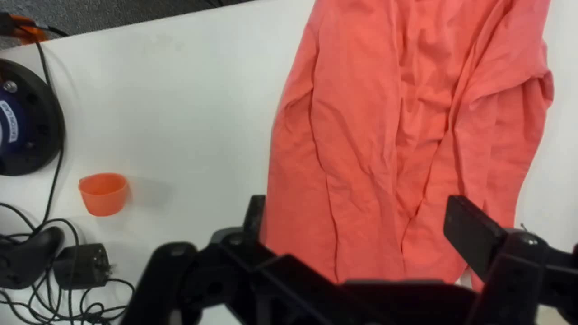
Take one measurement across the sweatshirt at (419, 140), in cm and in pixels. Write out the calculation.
Real size ≈ 36.6 cm
Edge pixels: (272, 139), (539, 142)
Size in pixels = √((539 - 272)² + (142 - 139)²) = 267 px
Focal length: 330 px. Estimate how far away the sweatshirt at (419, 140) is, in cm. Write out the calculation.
Depth = focal length × real size / size in pixels = 330 × 36.6 / 267 = 45.2 cm
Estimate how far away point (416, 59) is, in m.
0.427
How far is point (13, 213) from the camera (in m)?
0.490
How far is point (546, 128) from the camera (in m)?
0.465
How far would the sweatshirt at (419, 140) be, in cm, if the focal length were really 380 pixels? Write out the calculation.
Depth = focal length × real size / size in pixels = 380 × 36.6 / 267 = 52.1 cm
